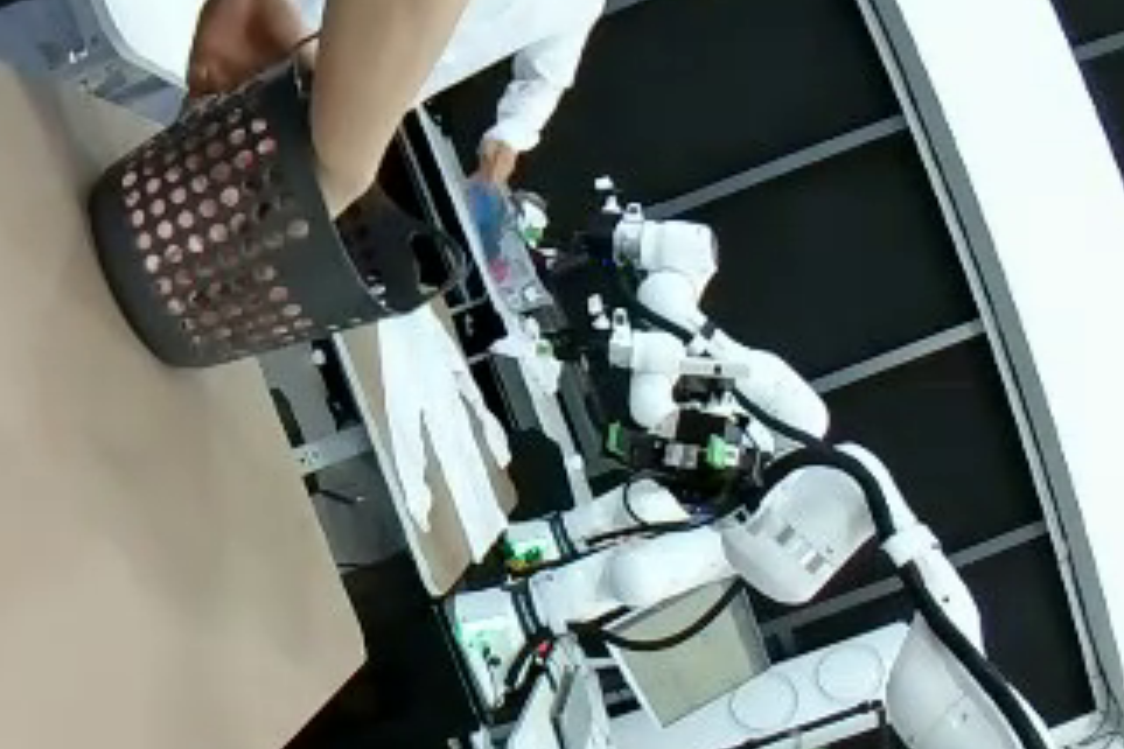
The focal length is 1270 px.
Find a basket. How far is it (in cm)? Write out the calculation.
Location: (229, 264)
Edges: (170, 127), (328, 332)
Size in pixels = sqrt((328 - 170)**2 + (332 - 127)**2) = 259 px
Real size ~ 20.8 cm
Distance from the camera = focal length * real size / size in pixels = 1270 * 20.8 / 259 = 102.0 cm
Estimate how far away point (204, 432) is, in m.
1.075
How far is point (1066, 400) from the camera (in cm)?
377.8
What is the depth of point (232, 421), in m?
1.158
